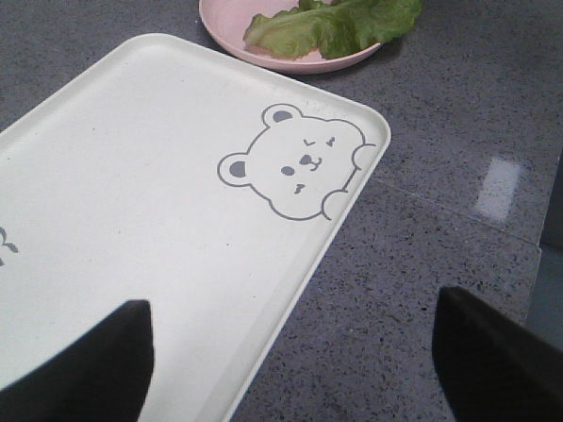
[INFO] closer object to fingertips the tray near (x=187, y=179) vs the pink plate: tray
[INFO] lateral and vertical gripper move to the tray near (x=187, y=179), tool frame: 7.6 cm to the left and 4.1 cm down
